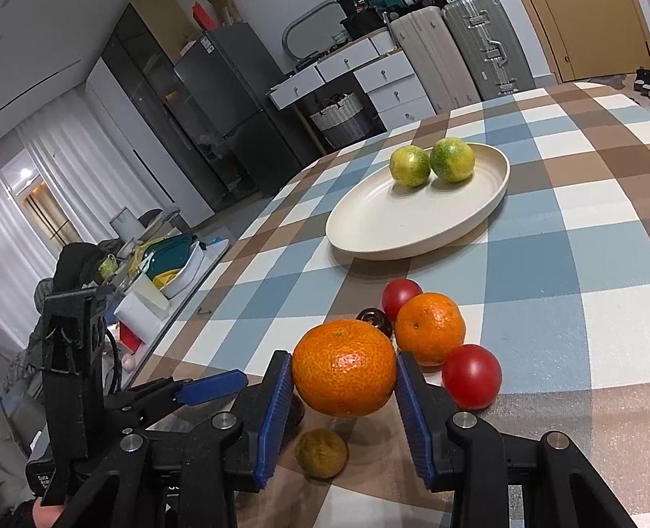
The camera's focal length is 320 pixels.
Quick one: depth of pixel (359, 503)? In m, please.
0.133 m.

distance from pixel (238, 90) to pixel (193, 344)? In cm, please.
238.2 cm.

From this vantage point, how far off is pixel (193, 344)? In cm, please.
37.6 cm.

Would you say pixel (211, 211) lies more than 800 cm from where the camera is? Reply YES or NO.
NO.

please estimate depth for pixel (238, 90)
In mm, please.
2185 mm.

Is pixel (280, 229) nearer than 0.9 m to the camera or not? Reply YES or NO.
YES.

